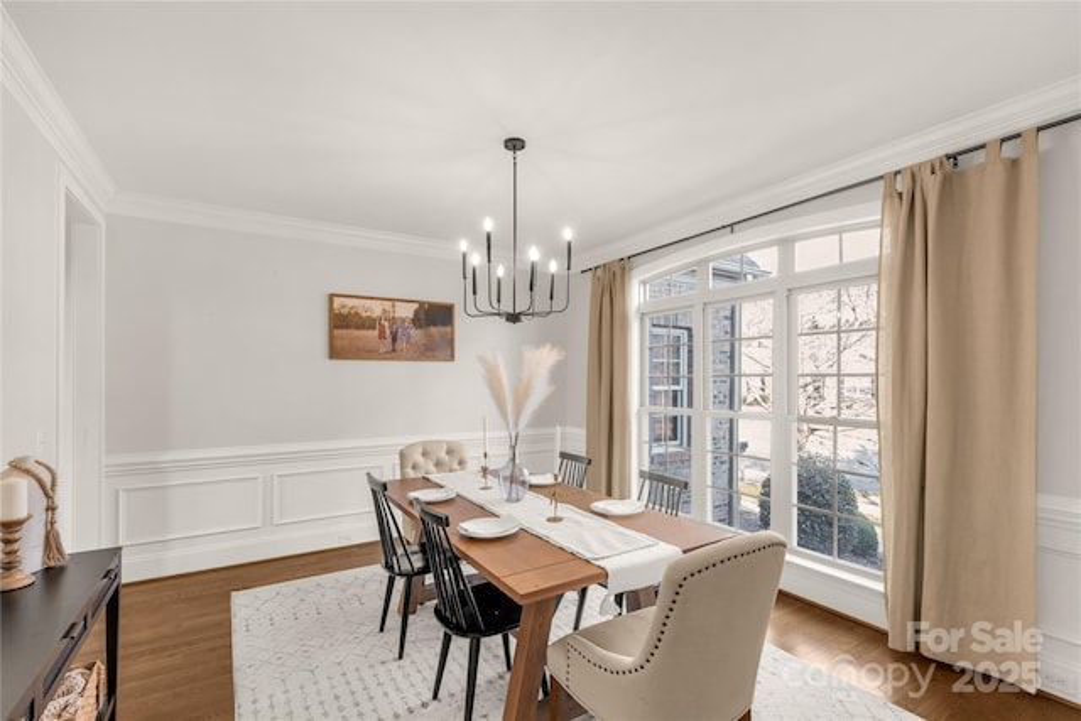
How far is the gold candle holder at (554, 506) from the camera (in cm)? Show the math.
Edge pixels: (554, 485), (560, 522)
Physical span ≈ 17.8 cm
Apparent span = √((560 − 554)² + (522 − 485)²) = 37 px
Focal length ≈ 510 px
Depth = focal length × physical span ÷ apparent span = 510 × 17.8 ÷ 37 = 245.4 cm
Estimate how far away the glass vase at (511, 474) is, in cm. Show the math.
Edge pixels: (512, 445), (512, 503)
Physical span ≈ 31.4 cm
Apparent span = 503 − 445 = 58 px
Depth = focal length × physical span ÷ apparent span = 510 × 31.4 ÷ 58 = 276.1 cm
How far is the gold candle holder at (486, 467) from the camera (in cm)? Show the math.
Edge pixels: (487, 451), (484, 490)
Physical span ≈ 25.1 cm
Apparent span = √((487 − 484)² + (490 − 451)²) = 39 px
Depth = focal length × physical span ÷ apparent span = 510 × 25.1 ÷ 39 = 328.2 cm
